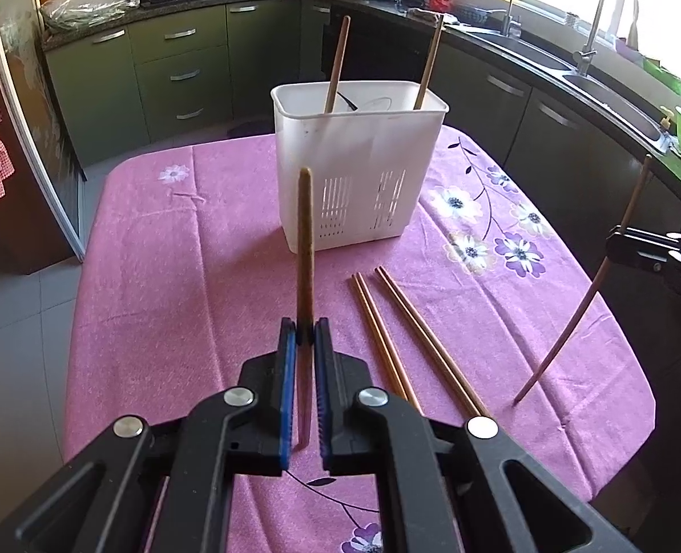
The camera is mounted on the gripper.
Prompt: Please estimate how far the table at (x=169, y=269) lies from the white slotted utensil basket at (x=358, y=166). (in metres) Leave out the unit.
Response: 0.212

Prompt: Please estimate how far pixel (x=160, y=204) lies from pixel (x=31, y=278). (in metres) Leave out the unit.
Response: 1.259

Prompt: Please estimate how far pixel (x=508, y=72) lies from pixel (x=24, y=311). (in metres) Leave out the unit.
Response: 1.871

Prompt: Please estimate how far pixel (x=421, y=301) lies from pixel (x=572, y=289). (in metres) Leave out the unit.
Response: 0.213

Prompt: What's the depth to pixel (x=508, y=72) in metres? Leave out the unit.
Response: 0.784

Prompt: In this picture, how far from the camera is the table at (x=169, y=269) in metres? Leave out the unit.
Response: 0.328

